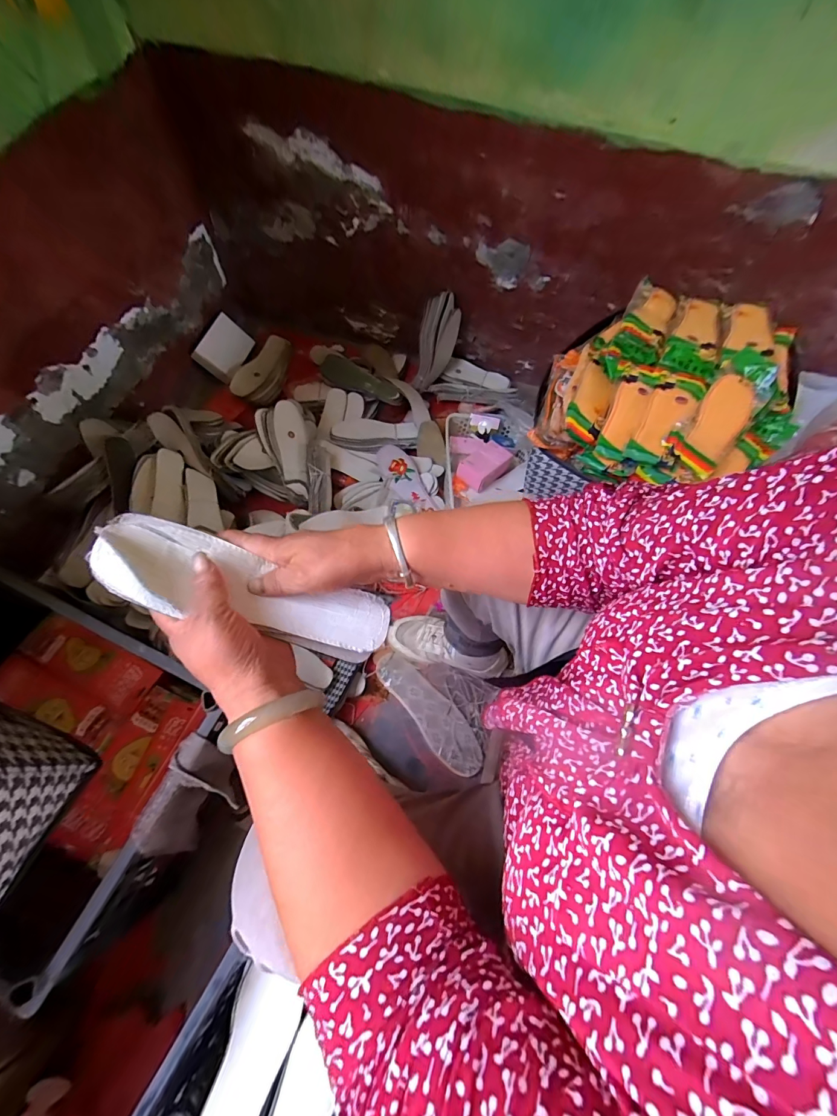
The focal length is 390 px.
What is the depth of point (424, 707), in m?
0.720
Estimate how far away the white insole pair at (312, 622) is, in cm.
31.4
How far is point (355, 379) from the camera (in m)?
0.967
